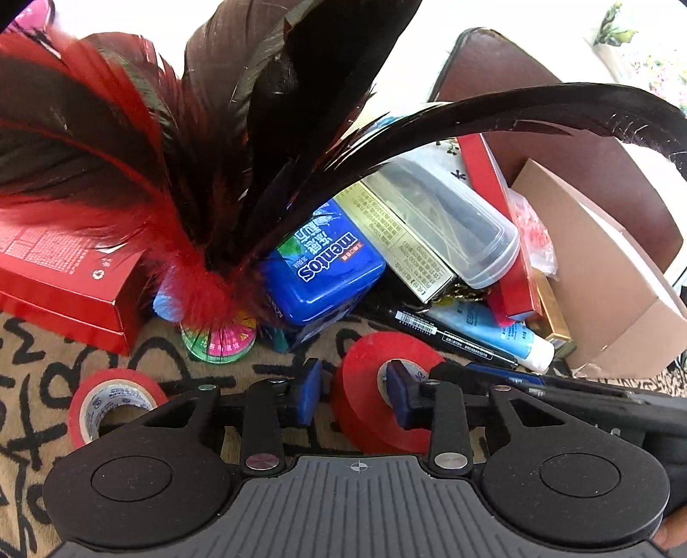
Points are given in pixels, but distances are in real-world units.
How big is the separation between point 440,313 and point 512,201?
126 mm

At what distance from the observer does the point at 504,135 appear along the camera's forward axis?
0.337 metres

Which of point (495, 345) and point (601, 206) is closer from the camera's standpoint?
point (495, 345)

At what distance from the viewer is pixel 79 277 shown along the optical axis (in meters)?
0.098

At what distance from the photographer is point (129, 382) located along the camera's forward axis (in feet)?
0.328

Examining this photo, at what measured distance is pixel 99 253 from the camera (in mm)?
109

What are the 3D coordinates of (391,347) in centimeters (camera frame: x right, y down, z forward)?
(2.0, 3.1, 17.1)

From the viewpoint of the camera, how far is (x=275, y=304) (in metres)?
0.130

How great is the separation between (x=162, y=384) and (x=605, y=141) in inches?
23.13

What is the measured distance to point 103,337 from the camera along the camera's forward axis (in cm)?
11.1

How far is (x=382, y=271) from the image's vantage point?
0.484 ft

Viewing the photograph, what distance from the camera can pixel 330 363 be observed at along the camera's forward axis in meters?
0.169

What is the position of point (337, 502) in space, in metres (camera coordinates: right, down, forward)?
(-0.003, 0.038, 0.049)

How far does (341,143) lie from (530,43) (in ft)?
1.294

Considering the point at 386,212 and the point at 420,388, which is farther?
the point at 386,212

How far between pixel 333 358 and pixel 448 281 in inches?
2.91

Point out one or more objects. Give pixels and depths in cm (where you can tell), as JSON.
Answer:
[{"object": "red box", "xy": [56, 279]}, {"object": "red tape roll", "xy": [378, 386], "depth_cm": 15.0}, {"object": "letter-patterned cloth", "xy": [34, 368]}, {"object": "feather shuttlecock", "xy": [206, 193]}, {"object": "cardboard container", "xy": [609, 274], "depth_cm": 22.7}]

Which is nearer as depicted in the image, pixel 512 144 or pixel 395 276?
pixel 395 276
